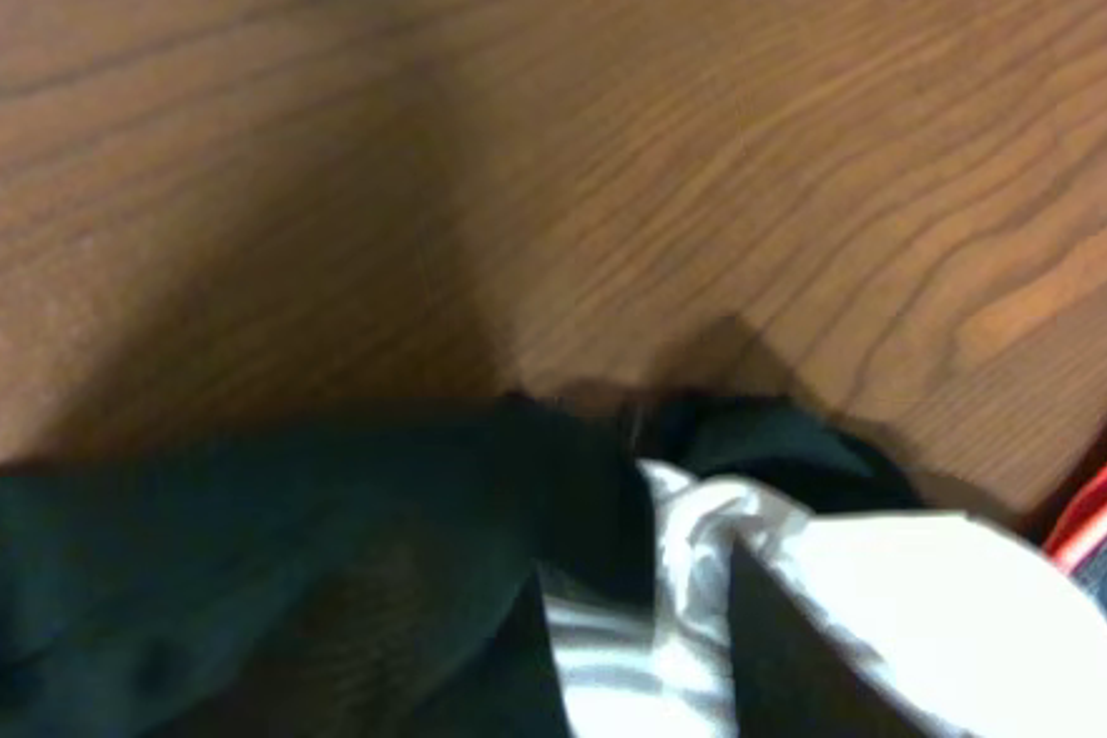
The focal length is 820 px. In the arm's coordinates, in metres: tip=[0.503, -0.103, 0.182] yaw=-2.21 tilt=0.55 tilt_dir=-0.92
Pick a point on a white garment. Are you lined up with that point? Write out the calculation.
White garment: at (952, 613)
Spot straight below the gripper: (480, 442)
Gap right in the image ≈ 0.150 m
Gap up in the image ≈ -0.054 m
Image right, in the arm's axes = (cos(yaw), sin(yaw)) = (cos(-2.21), sin(-2.21)) = (-0.597, -0.803)
Image up, in the arm's axes = (-sin(yaw), cos(yaw)) = (0.803, -0.597)
Move = gap right · image right + gap up · image up = 0.150 · (-0.597, -0.803) + (-0.054) · (0.803, -0.597) = (-0.133, -0.088) m
Goal = tip + move = (0.503, -0.103) + (-0.133, -0.088) = (0.370, -0.191) m
Length of the move = √((-0.133)² + (-0.088)²) = 0.159 m
Lined up (within 0.02 m)? 0.159 ≥ 0.02, so no
